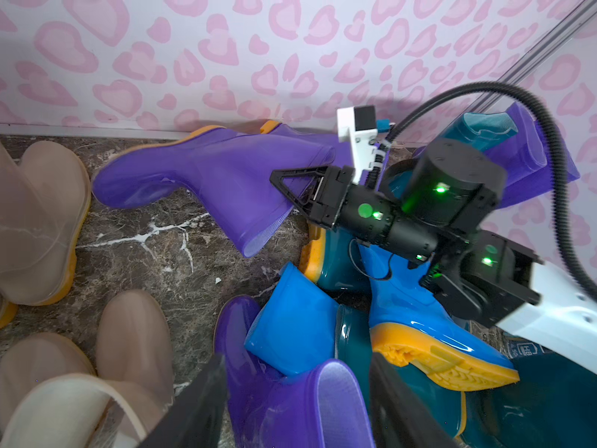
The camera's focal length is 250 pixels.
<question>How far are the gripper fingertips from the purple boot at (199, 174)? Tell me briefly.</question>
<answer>Straight-line range from the fingertips to the purple boot at (199, 174): 322 mm.</answer>
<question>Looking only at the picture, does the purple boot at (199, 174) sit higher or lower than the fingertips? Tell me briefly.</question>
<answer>In the picture, the purple boot at (199, 174) appears higher than the fingertips.</answer>
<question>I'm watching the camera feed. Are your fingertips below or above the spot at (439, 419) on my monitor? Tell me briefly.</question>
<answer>In the image, the fingertips are above the spot at (439, 419).</answer>
